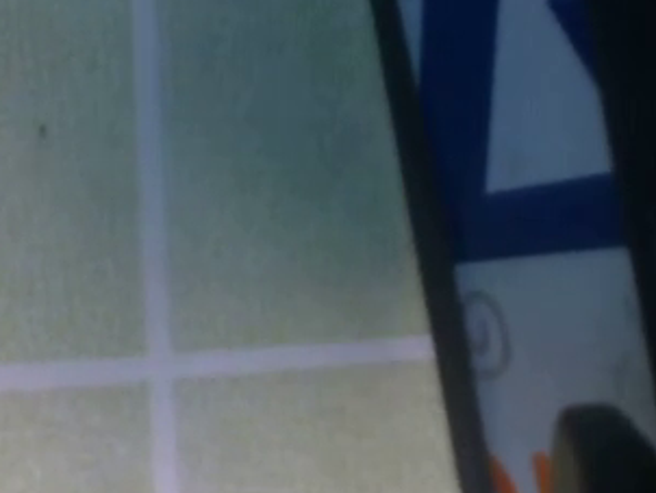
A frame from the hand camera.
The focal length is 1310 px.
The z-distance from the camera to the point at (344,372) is 14.8 centimeters.
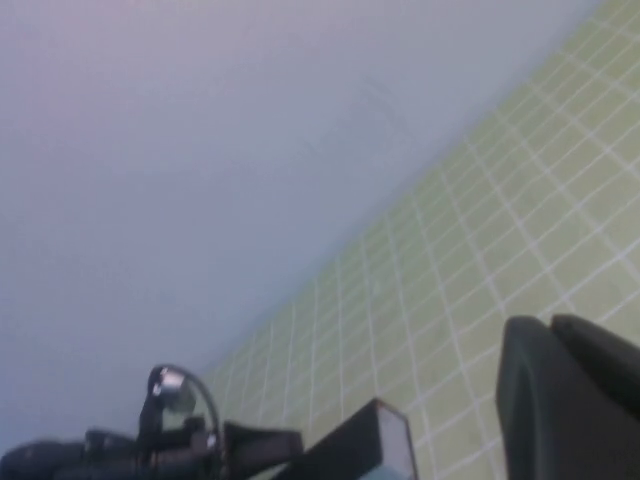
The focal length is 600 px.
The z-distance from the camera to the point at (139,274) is 86.8 centimeters.
